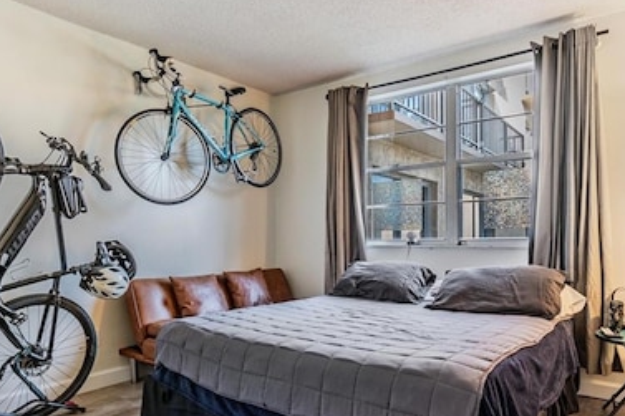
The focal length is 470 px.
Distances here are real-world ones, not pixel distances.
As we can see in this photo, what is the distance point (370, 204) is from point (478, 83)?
1353mm

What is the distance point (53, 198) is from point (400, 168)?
2.84 meters

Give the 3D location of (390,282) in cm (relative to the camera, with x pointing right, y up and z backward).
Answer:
(56, -55, -345)

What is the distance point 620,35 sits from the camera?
3.43 metres

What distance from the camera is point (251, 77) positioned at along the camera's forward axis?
180 inches

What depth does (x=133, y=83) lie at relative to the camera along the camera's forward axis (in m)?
3.74

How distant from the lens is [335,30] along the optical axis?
363cm

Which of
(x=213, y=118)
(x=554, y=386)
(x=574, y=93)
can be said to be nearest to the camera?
(x=554, y=386)

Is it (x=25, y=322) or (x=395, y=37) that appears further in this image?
(x=395, y=37)

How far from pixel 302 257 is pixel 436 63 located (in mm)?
2127

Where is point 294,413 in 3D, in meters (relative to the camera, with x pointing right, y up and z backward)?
(-0.07, -0.79, -1.76)

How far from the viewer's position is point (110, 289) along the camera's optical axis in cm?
274

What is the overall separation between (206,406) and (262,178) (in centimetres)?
294

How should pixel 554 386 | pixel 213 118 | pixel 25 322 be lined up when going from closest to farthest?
pixel 554 386
pixel 25 322
pixel 213 118

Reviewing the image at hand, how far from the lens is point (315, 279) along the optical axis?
4647mm

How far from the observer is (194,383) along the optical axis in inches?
84.1

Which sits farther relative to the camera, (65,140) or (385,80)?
(385,80)

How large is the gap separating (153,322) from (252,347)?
5.34ft

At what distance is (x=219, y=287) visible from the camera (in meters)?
3.93

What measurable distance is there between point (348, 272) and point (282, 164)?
1.67m

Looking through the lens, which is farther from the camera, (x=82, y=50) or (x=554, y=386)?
(x=82, y=50)

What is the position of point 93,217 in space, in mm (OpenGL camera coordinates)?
(-1623, -78, -3404)

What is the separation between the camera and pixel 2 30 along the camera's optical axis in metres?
3.02
